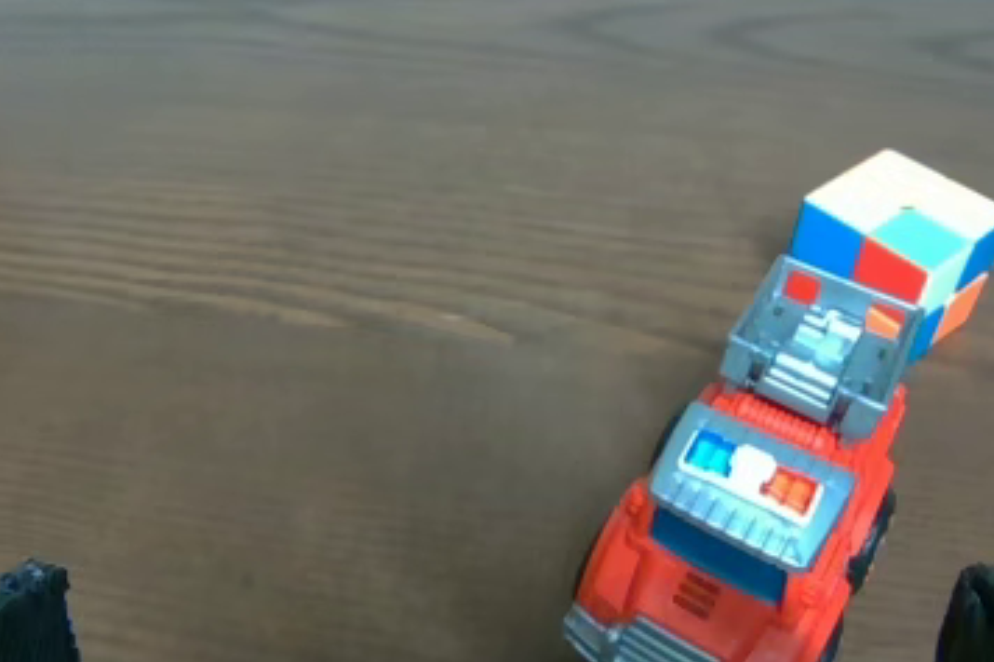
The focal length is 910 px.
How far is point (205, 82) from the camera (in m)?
0.47
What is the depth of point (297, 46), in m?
0.50
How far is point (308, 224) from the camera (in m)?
0.38
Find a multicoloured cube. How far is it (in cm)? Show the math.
Pixel: (897, 227)
Endpoints: (839, 178), (975, 298)
Apparent span = sqrt((975 - 839)^2 + (298 - 178)^2) = 181 px
Real span: about 6.2 cm
Distance = focal length * real span / apparent span = 910 * 6.2 / 181 = 31.2 cm
